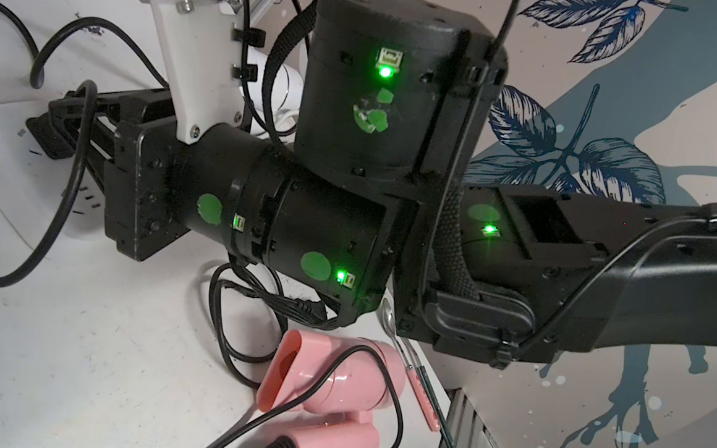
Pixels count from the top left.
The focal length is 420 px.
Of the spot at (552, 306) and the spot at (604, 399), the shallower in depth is the spot at (552, 306).
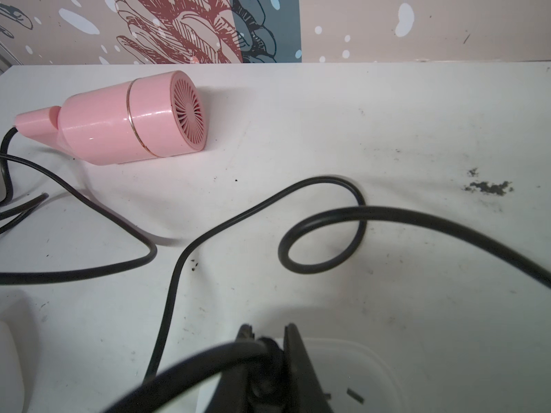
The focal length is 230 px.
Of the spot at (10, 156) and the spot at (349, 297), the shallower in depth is the spot at (349, 297).
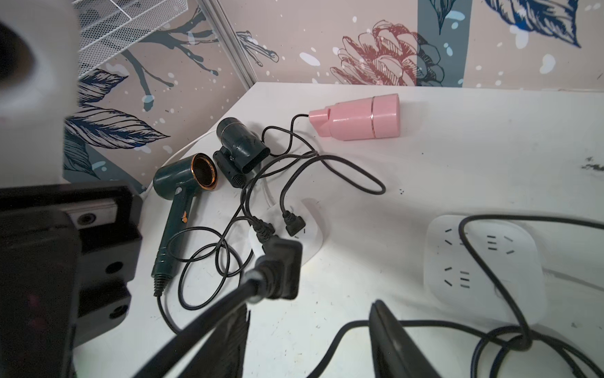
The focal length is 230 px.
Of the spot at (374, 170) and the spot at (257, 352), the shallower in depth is the spot at (257, 352).
